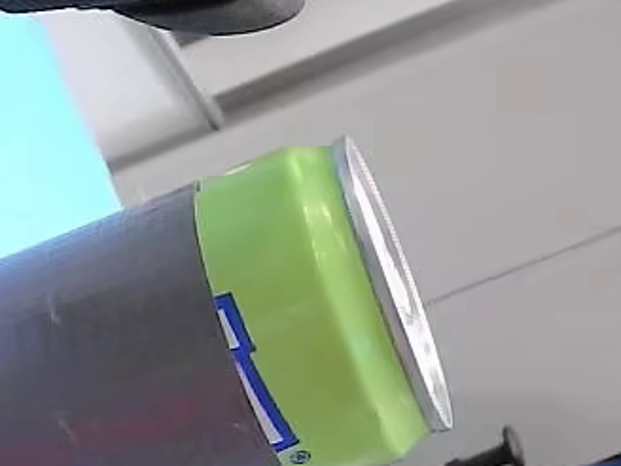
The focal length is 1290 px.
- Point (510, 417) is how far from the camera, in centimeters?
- 263.8 cm
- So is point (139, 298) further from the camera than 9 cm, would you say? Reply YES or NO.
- YES
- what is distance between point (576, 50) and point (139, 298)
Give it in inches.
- 94.7 in
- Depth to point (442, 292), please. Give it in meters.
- 2.589 m
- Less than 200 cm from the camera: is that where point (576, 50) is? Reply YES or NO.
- NO
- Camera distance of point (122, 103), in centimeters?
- 258.5 cm
